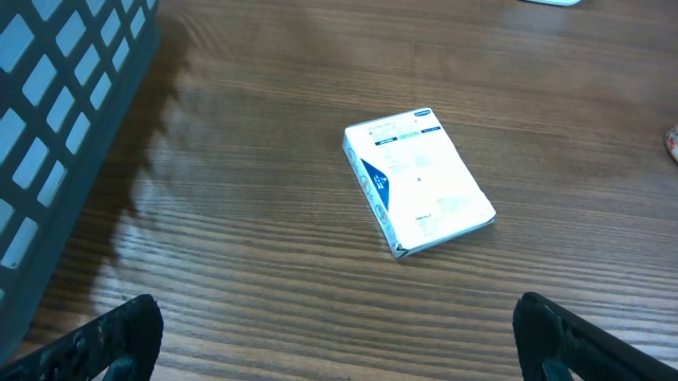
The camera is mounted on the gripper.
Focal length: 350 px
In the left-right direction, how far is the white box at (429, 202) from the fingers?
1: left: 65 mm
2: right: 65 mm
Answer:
2
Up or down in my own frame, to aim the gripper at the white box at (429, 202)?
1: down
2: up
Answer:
1
